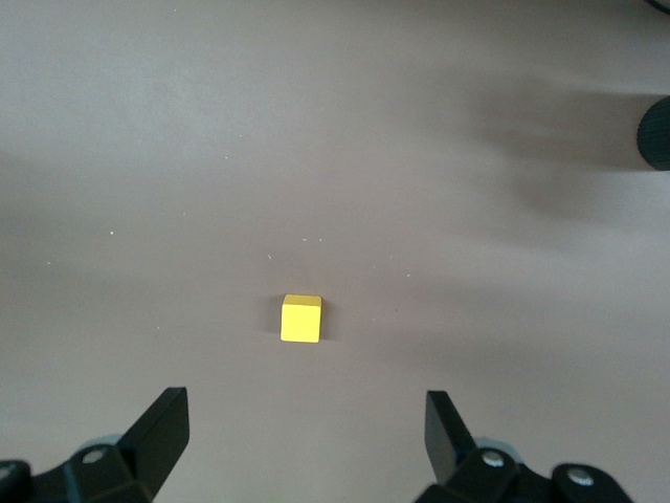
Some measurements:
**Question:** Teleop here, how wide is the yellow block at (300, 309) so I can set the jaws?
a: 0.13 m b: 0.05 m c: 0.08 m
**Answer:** b

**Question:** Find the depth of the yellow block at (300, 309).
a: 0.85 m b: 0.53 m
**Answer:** b

